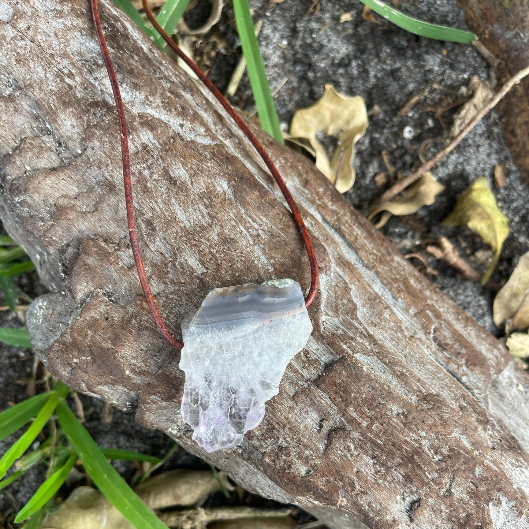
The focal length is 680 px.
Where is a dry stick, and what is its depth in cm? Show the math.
Location: (457, 261)
Opposite edges: (431, 245), (496, 291)
Apparent span = sqrt((496 - 431)**2 + (291 - 245)**2) = 80 px
Actual span ~ 3.0 cm
Depth = focal length * actual span / apparent span = 680 * 3.0 / 80 = 25.5 cm
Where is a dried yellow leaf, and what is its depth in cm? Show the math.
Location: (482, 218)
Opposite edges: (470, 185), (493, 270)
Apparent span = sqrt((493 - 470)**2 + (270 - 185)**2) = 88 px
Actual span ~ 3.3 cm
Depth = focal length * actual span / apparent span = 680 * 3.3 / 88 = 25.5 cm
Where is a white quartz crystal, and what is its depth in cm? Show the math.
Location: (238, 357)
Opposite edges: (198, 443), (276, 281)
Apparent span = sqrt((276 - 198)**2 + (443 - 281)**2) = 180 px
Actual span ~ 4.9 cm
Depth = focal length * actual span / apparent span = 680 * 4.9 / 180 = 18.5 cm
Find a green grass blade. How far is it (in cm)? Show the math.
Location: (46, 490)
Opposite edges: (17, 522), (77, 455)
Apparent span = sqrt((77 - 17)**2 + (522 - 455)**2) = 90 px
Actual span ~ 2.8 cm
Depth = focal length * actual span / apparent span = 680 * 2.8 / 90 = 21.2 cm
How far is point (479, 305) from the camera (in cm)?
26.1
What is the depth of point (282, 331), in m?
0.185
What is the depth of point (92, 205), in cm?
19.6
